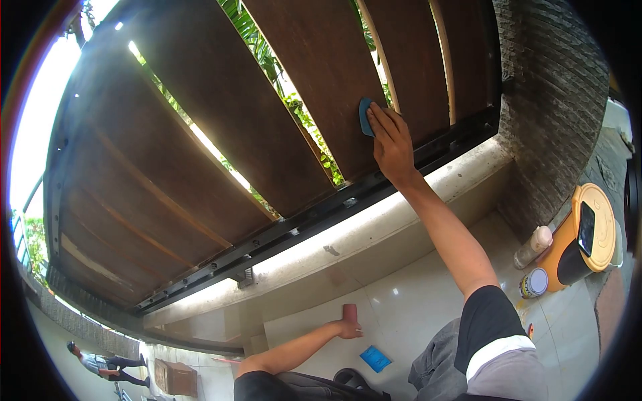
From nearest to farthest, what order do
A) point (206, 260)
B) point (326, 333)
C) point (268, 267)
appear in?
point (326, 333) < point (206, 260) < point (268, 267)

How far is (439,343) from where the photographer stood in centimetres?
25.0

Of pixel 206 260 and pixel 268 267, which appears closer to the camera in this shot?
pixel 206 260

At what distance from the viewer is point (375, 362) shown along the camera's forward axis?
54.4 cm

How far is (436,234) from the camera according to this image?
31.2cm

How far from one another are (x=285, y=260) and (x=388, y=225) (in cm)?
32.1

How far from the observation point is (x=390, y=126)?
31.9cm

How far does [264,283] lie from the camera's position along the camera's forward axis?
0.575 metres

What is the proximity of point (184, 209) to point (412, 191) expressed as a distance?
45.9 cm

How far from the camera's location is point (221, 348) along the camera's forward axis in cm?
110.5

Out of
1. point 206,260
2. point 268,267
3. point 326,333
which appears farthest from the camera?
point 268,267

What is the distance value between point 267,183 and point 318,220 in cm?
16.6

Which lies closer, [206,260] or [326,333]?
[326,333]

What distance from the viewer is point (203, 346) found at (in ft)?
3.182

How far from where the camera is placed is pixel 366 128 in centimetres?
32.7

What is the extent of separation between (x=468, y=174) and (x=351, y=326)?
558 millimetres

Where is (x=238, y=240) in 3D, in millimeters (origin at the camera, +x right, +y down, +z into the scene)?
(-217, 88, 473)

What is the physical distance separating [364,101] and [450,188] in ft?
1.212

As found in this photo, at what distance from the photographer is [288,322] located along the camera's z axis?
2.519 ft

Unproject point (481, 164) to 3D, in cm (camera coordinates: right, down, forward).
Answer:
(48.9, -13.0, 50.3)

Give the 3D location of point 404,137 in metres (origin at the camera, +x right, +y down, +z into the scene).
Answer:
(0.134, -0.117, 0.323)

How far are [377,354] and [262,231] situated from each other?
576mm
